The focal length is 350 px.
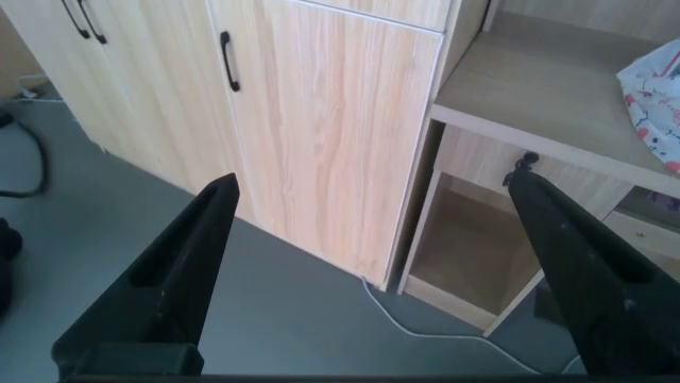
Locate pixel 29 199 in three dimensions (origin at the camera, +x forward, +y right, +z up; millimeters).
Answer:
(1441, -1291, -4)

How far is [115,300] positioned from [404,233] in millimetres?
842

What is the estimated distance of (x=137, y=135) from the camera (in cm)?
123.1

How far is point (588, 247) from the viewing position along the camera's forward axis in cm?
9.0

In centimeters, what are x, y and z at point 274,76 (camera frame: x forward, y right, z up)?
(70.4, -13.2, 24.6)

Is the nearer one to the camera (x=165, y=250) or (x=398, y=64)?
(x=165, y=250)

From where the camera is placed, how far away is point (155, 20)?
772mm

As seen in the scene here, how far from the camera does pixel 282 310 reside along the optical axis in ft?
3.576

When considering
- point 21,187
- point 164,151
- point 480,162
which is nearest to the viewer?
point 480,162

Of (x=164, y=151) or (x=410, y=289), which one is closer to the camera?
(x=410, y=289)

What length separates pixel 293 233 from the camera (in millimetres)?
1113

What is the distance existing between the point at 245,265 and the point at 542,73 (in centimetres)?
99.0

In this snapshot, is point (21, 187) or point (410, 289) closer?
point (410, 289)

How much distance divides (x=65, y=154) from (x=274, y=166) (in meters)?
1.290

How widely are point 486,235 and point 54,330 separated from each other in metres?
1.400

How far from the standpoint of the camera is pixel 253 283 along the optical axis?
1145mm

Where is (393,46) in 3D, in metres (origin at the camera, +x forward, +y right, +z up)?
(0.543, 0.083, 0.236)

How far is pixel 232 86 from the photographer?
0.760 m

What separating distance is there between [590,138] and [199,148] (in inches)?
38.24

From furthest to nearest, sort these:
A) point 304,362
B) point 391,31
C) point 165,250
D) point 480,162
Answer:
1. point 304,362
2. point 480,162
3. point 391,31
4. point 165,250

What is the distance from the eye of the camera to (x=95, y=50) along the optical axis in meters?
0.995

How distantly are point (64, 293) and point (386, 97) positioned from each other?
4.185 feet

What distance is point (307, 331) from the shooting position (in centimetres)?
105.1
